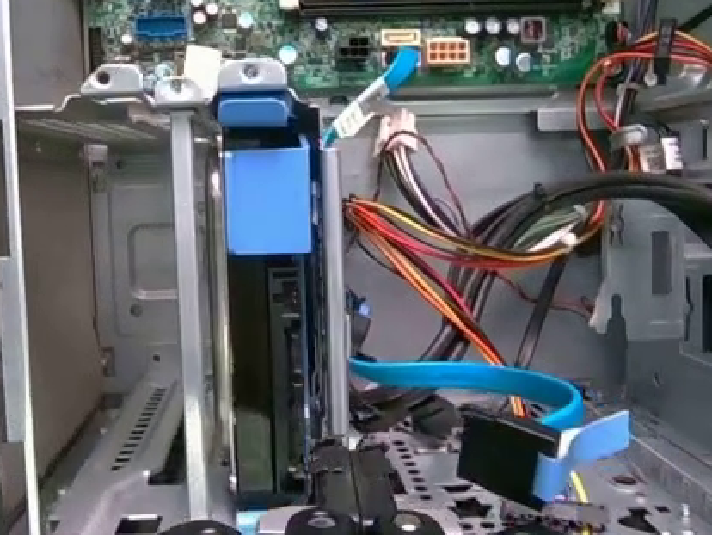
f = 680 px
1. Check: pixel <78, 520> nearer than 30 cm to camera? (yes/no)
yes
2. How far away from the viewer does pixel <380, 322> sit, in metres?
0.333
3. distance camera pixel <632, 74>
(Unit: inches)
12.0
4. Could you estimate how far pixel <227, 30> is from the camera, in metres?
0.294
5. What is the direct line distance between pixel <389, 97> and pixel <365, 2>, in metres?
0.045
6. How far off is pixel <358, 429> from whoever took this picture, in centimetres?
27.3
